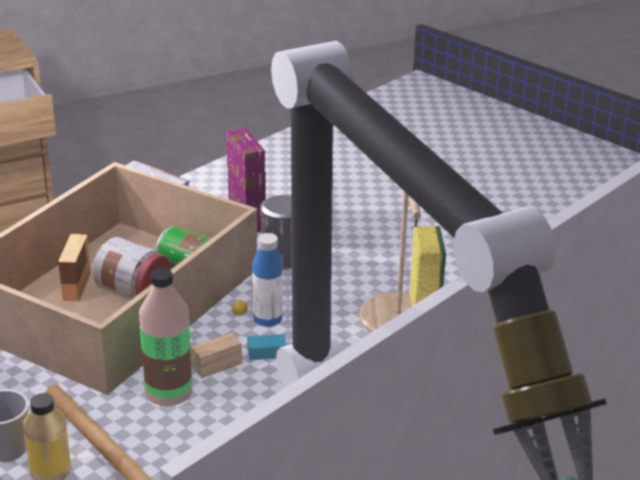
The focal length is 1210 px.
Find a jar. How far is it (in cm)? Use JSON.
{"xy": [126, 267], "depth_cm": 192.9}
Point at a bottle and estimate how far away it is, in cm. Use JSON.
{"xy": [165, 342], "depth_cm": 169.9}
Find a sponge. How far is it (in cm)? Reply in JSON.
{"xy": [427, 262], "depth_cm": 162.9}
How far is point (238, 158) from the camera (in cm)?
211.7
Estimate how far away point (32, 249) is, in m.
1.995
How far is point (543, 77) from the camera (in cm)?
255.8
